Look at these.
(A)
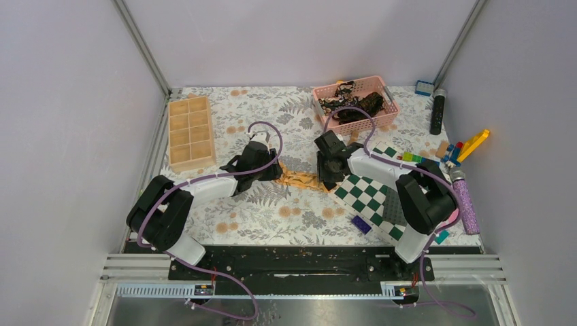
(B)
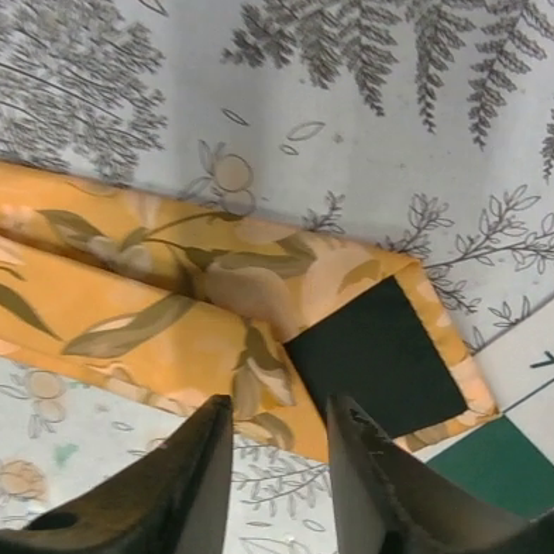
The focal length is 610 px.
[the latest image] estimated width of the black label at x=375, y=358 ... 1.5 inches.
